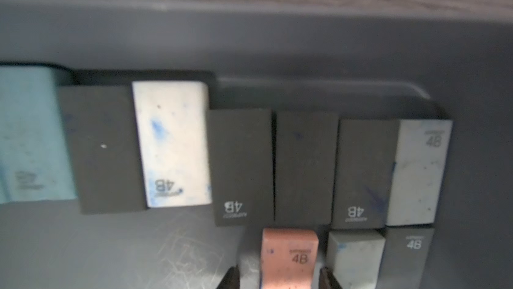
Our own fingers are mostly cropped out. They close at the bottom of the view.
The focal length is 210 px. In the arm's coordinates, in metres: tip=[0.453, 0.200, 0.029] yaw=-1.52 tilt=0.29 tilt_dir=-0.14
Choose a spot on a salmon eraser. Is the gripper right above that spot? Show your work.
Salmon eraser: pixel (290, 246)
Where the gripper would land: (285, 276)
Error right in the image ≈ 0.002 m
Error up in the image ≈ 0.016 m
Image right, in the arm's axes = (cos(yaw), sin(yaw)) = (cos(-1.52), sin(-1.52)) = (0.051, -0.999)
Image up, in the arm's axes = (-sin(yaw), cos(yaw)) = (0.999, 0.051)
Move = error right × image right + error up × image up = 0.002 × (0.051, -0.999) + 0.016 × (0.999, 0.051) = (0.016, -0.001) m
Goal = tip + move = (0.453, 0.200) + (0.016, -0.001) = (0.469, 0.199) m
Distance to move = √(0.016² + (-0.001)²) = 0.016 m
Lined up (within 0.02 m)? 0.016 < 0.02, so yes
